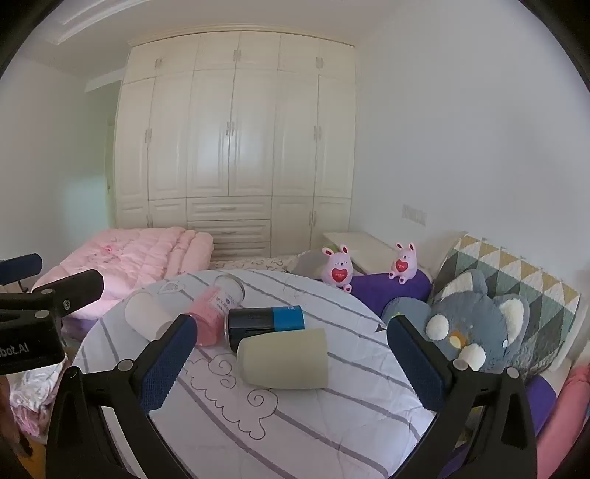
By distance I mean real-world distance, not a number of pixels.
Q1. How far is the spot at pixel <274, 123> to the spot at pixel <364, 232>?
A1. 4.2 ft.

Q2. Do you think the spot at pixel <174, 316> or the spot at pixel <256, 163> is closer to the camera?
A2. The spot at pixel <174, 316>.

Q3. Estimate depth: the spot at pixel <174, 253>.
A3. 3.8 ft.

Q4. What depth would a depth sensor at the camera report for the spot at pixel <274, 123>?
A4. 6.0 ft.

Q5. Depth estimate for the spot at pixel <364, 232>, please.
A5. 6.4 ft.

Q6. Between the spot at pixel <372, 259> and the spot at pixel <343, 346>, which is at greater depth?
A6. The spot at pixel <372, 259>.

Q7. If I drew a straight line from the spot at pixel <343, 346> to the spot at pixel <174, 253>, how long would it be?
A7. 3.7 ft.

